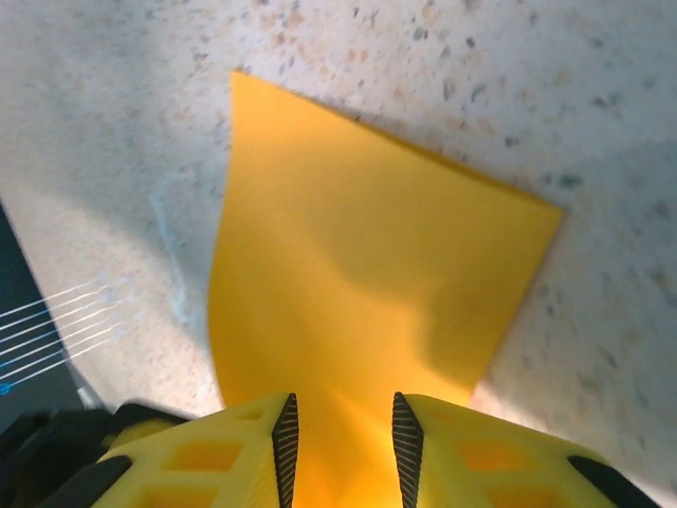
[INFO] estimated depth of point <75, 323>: 18.4 inches
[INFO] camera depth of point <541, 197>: 2.8 inches
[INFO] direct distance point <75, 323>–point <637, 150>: 21.3 inches
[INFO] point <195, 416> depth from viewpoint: 10.7 inches
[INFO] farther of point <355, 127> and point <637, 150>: point <355, 127>
